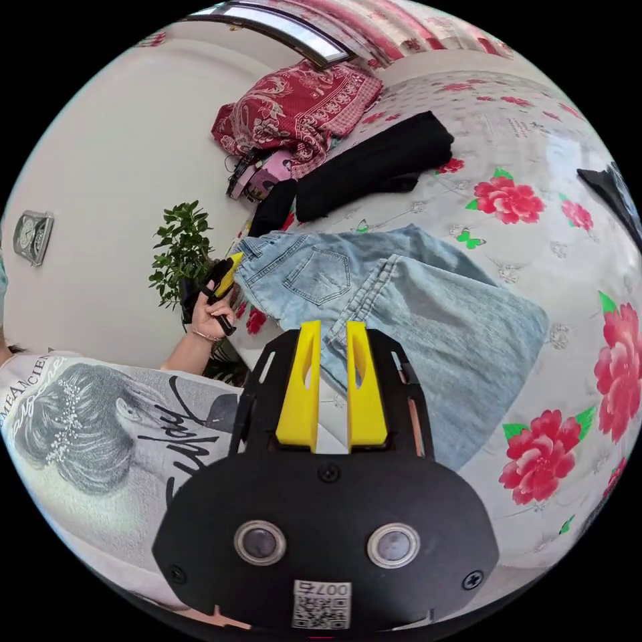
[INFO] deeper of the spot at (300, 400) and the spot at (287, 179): The spot at (287, 179).
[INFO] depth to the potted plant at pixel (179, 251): 72 cm.
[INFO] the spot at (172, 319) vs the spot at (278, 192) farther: The spot at (172, 319).
